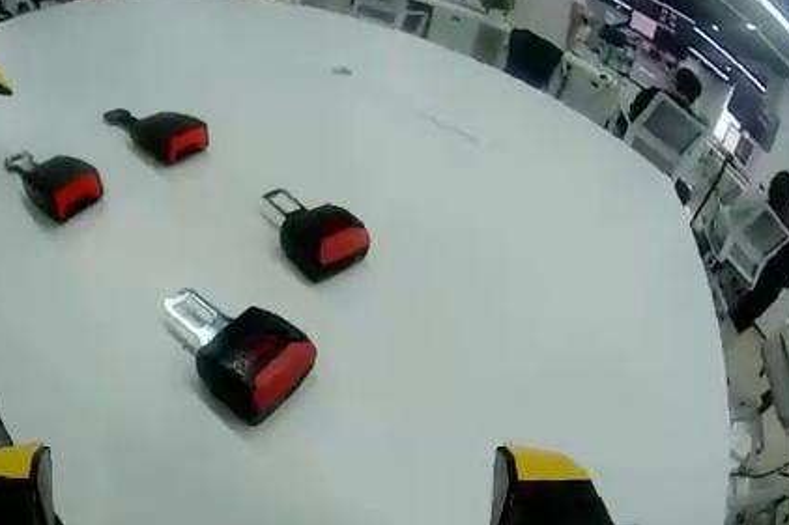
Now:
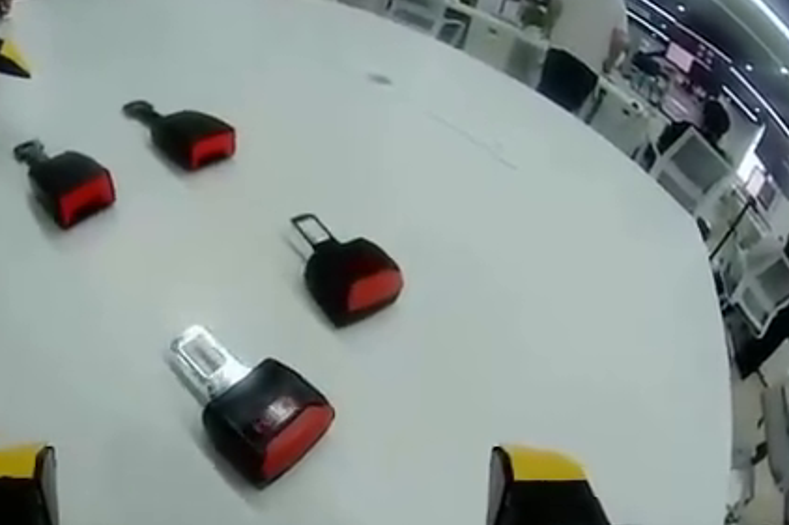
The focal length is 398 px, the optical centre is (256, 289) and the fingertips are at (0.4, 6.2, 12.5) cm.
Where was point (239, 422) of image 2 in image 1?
[229, 360]
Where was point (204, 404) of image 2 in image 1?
[196, 353]
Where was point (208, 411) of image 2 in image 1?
[200, 358]
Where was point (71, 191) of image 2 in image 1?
[64, 187]
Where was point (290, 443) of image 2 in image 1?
[278, 376]
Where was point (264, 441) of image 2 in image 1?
[253, 374]
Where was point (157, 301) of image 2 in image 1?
[147, 276]
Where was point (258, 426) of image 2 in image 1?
[247, 360]
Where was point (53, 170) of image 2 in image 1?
[45, 172]
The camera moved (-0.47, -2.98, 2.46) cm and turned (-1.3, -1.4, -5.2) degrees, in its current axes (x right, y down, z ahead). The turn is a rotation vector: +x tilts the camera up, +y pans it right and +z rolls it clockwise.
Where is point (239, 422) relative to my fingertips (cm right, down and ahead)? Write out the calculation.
In image 1: (229, 360)
Lens distortion: small
With the camera's turn undone = (229, 360) rotated by (1.3, 1.4, 5.2) degrees = (233, 348)
Parallax in y = 348 - 422 = -74 px
Pixels from centre = 348 - 289 = 59 px
Depth = (focal length * move down - pixels from centre * move ahead) / parallax = (398 * (-2.98) - 59 * 2.46) / (-74) = (-1186.04 - 145.14) / (-74) = -1331.18 / (-74) = 18.0 cm
Right of the camera ≈ -0.8 cm
Down from the camera ≈ 6.3 cm
Offset = (right, down, depth) - fingertips = (-0.8, 6.3, 18.0) - (0.4, 6.2, 12.5) = (-1.2, 0.1, 5.5) cm
Between the fingers? no
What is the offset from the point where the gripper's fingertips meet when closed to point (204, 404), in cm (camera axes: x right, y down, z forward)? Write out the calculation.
In image 1: (196, 353)
Lens distortion: small
With the camera's turn undone = (196, 353) rotated by (1.3, 1.4, 5.2) degrees = (201, 338)
Parallax in y = 338 - 404 = -66 px
Pixels from centre = 338 - 289 = 49 px
Depth = (focal length * move down - pixels from centre * move ahead) / parallax = (398 * (-2.98) - 49 * 2.46) / (-66) = (-1186.04 - 120.54) / (-66) = -1306.58 / (-66) = 19.8 cm
Right of the camera ≈ -2.7 cm
Down from the camera ≈ 6.0 cm
Offset = (right, down, depth) - fingertips = (-2.7, 6.0, 19.8) - (0.4, 6.2, 12.5) = (-3.1, -0.2, 7.3) cm
Between the fingers? no
